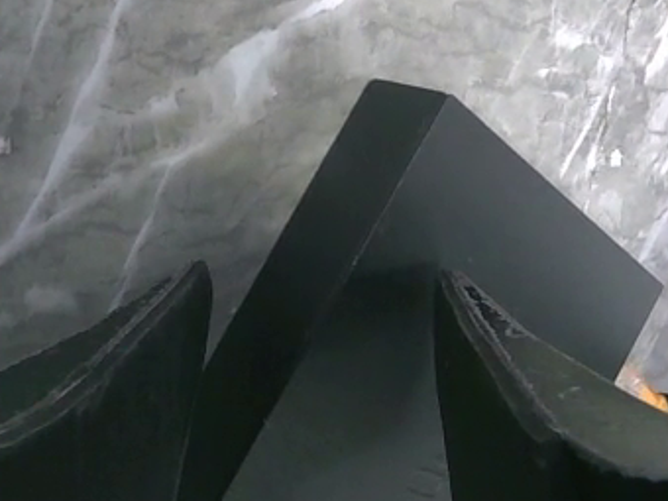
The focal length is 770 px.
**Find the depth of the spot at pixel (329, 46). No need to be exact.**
~6 inches

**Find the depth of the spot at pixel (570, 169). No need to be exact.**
~8 inches

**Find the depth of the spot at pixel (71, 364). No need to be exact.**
~4 inches

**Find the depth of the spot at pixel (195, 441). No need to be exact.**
~6 inches

